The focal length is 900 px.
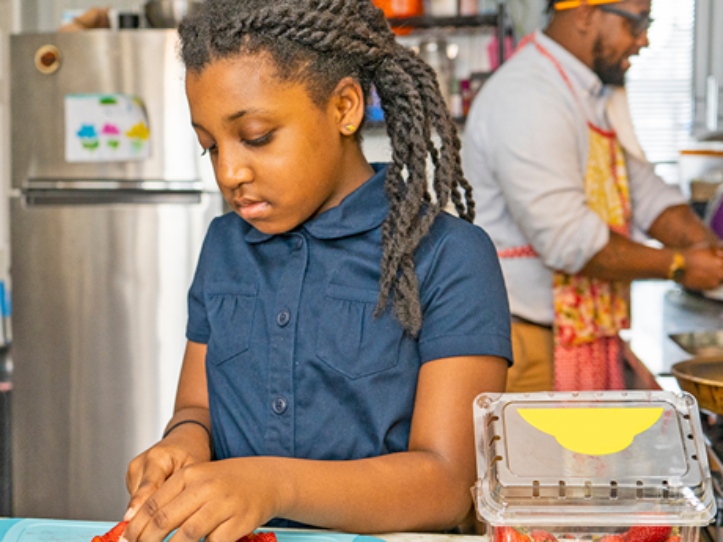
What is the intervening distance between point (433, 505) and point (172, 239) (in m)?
1.72

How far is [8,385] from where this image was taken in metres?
2.49

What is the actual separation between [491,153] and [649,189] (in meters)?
0.49

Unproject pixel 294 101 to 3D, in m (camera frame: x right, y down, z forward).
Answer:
(-0.06, -0.16, 0.84)

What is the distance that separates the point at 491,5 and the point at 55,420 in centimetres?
247

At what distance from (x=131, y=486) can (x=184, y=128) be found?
1673 millimetres

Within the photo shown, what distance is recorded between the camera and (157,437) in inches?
95.7

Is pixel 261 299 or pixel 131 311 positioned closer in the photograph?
pixel 261 299

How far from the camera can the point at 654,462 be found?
2.09ft

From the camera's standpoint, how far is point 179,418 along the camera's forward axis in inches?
39.7

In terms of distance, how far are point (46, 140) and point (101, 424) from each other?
0.78m

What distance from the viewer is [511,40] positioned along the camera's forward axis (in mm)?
3568

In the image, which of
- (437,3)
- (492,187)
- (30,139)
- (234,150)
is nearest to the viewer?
(234,150)

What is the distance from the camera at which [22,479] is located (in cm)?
245

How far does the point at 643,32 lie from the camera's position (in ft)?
5.84

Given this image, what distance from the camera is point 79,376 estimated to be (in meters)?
2.43

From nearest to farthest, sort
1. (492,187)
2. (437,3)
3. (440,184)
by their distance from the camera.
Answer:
(440,184), (492,187), (437,3)

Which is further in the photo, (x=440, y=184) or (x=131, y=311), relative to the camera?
(x=131, y=311)

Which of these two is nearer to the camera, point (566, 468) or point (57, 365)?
point (566, 468)

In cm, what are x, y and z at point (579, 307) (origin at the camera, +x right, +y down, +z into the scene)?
(43, 7, 177)

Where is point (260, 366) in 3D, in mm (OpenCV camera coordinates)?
(-108, 102, 951)

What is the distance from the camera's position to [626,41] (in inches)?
69.6

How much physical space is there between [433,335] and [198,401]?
0.31 m
